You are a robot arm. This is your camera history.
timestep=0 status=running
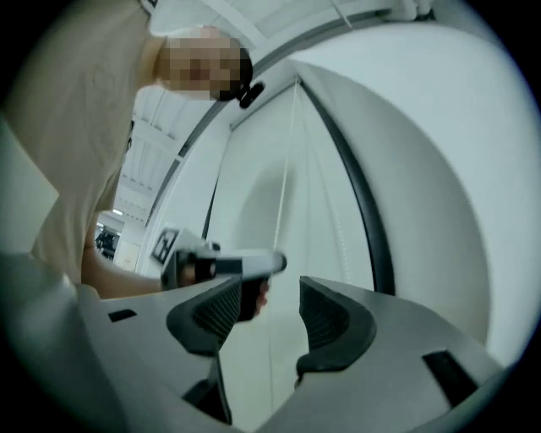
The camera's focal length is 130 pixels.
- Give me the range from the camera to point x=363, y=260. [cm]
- 22.1cm.
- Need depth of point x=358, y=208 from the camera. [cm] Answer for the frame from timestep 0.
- 25.9cm.
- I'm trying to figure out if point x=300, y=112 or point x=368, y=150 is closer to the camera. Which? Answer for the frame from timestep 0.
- Point x=368, y=150.
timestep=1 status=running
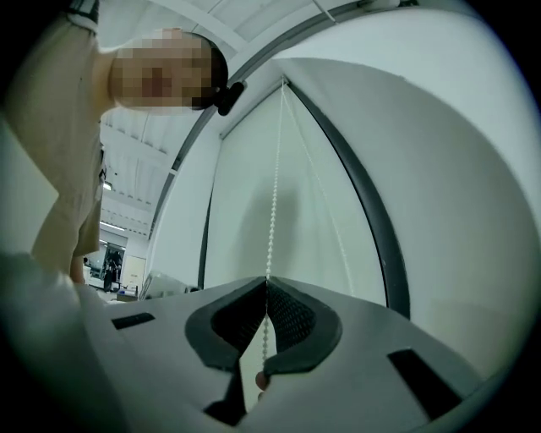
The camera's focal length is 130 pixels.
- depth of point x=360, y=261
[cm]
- 21.0cm.
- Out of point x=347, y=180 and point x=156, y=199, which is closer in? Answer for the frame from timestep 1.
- Point x=347, y=180.
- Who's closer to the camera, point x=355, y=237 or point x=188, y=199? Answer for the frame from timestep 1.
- Point x=355, y=237.
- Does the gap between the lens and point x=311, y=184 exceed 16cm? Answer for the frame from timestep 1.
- Yes.
